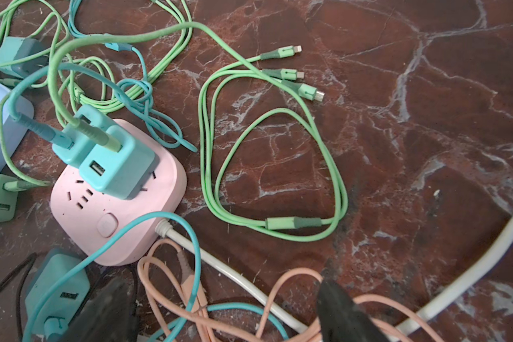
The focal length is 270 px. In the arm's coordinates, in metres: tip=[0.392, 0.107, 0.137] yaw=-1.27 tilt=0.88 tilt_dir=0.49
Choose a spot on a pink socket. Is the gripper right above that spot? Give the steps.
Pink socket: at (93, 211)
Where the gripper would land: (253, 272)
Error right in the image ≈ -0.125 m
Error up in the image ≈ 0.044 m
Image right, in the arm's axes = (cos(yaw), sin(yaw)) = (cos(-1.27), sin(-1.27)) = (0.296, -0.955)
Image up, in the arm's axes = (-sin(yaw), cos(yaw)) = (0.955, 0.296)
Move = error right × image right + error up × image up = -0.125 × (0.296, -0.955) + 0.044 × (0.955, 0.296) = (0.005, 0.132) m
New position = tip + move = (0.392, 0.107) + (0.005, 0.132) = (0.397, 0.239) m
Length of the move = √(0.005² + 0.132²) = 0.132 m
Lined up (within 0.02 m)? 0.132 ≥ 0.02, so no
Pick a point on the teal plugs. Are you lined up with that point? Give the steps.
Teal plugs: at (114, 165)
Where the gripper would land: (253, 272)
Error right in the image ≈ -0.080 m
Error up in the image ≈ 0.063 m
Image right, in the arm's axes = (cos(yaw), sin(yaw)) = (cos(-1.27), sin(-1.27)) = (0.296, -0.955)
Image up, in the arm's axes = (-sin(yaw), cos(yaw)) = (0.955, 0.296)
Move = error right × image right + error up × image up = -0.080 × (0.296, -0.955) + 0.063 × (0.955, 0.296) = (0.036, 0.095) m
New position = tip + move = (0.392, 0.107) + (0.036, 0.095) = (0.428, 0.202) m
Length of the move = √(0.036² + 0.095²) = 0.102 m
Lined up (within 0.02 m)? 0.102 ≥ 0.02, so no
